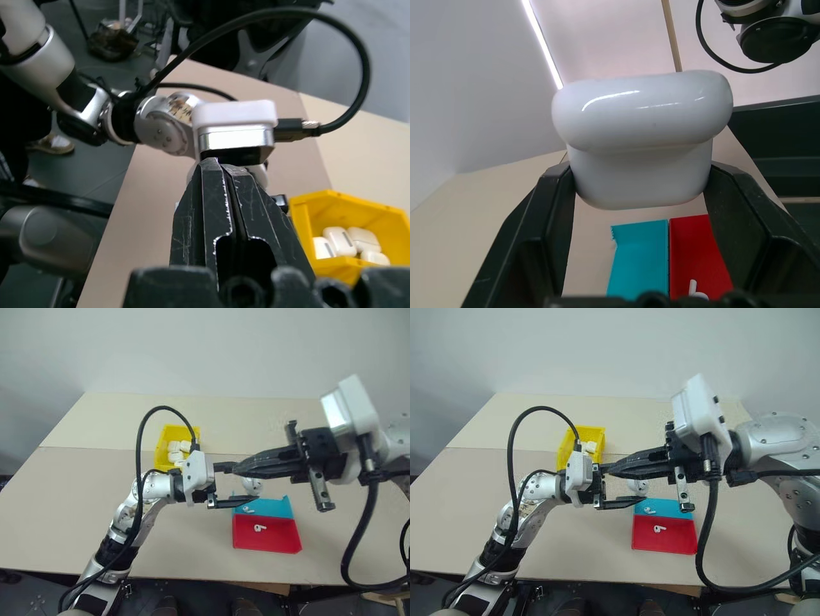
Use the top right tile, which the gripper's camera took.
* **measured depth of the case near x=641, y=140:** 2.8in
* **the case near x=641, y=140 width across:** 1.9in
